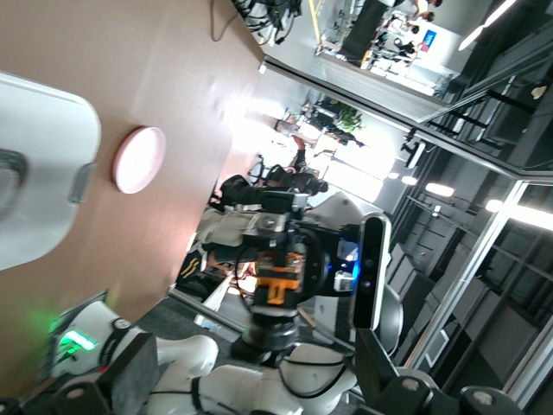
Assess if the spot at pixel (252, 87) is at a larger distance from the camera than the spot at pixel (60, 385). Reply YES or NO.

YES

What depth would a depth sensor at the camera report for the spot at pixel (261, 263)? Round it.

36 cm

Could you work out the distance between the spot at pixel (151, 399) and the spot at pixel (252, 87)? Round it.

122 cm

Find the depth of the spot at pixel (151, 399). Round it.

82 cm

